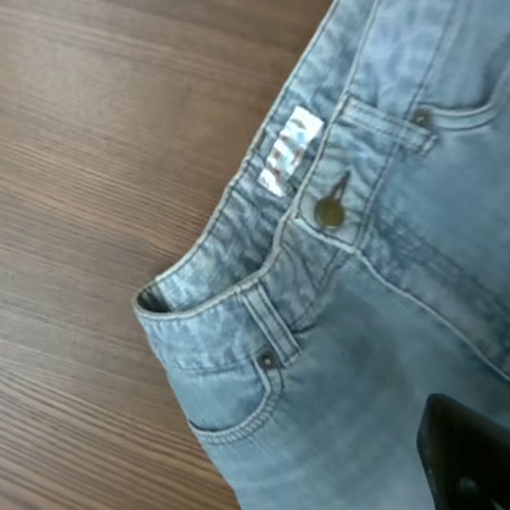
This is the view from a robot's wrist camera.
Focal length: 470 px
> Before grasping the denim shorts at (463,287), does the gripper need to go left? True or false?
false
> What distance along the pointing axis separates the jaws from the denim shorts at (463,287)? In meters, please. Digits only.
0.173
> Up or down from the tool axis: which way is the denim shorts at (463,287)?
down
